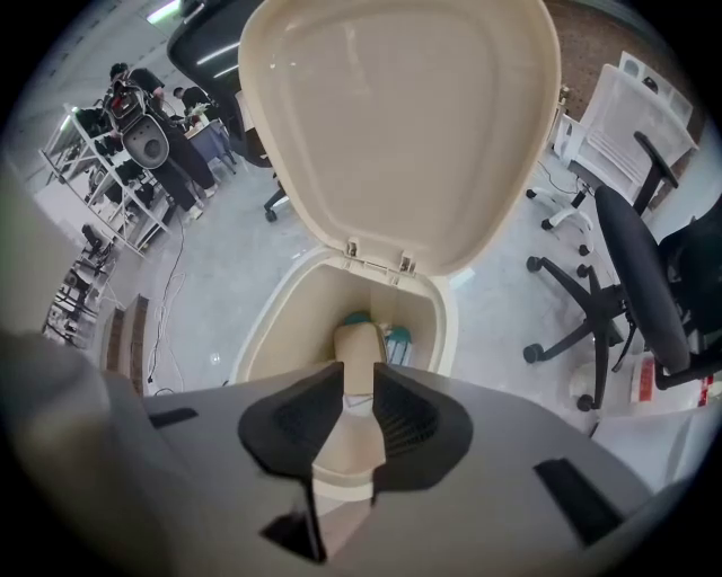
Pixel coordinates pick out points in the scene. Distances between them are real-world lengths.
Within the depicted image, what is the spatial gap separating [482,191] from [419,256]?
0.299ft

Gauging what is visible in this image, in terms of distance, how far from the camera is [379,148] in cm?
9.9

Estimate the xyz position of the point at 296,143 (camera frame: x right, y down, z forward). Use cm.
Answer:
(-5.4, -11.9, 11.6)

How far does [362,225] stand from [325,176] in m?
0.063

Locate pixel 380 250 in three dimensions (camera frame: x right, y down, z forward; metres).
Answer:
(0.024, -0.038, 0.192)

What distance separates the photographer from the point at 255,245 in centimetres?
84.8

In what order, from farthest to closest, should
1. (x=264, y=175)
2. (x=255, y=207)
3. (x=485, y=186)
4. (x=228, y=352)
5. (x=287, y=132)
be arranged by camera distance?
1. (x=264, y=175)
2. (x=255, y=207)
3. (x=228, y=352)
4. (x=287, y=132)
5. (x=485, y=186)

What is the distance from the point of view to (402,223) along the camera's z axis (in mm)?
151

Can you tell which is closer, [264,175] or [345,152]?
[345,152]

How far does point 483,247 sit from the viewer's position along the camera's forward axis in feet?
0.377

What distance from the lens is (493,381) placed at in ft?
1.384

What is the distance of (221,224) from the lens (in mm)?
1034

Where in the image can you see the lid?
[394, 125]

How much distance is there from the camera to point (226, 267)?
811 mm

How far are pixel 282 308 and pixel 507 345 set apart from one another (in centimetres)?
68.3

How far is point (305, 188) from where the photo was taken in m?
0.154

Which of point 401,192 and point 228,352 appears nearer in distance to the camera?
point 401,192

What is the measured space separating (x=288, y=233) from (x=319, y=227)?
2.487 feet
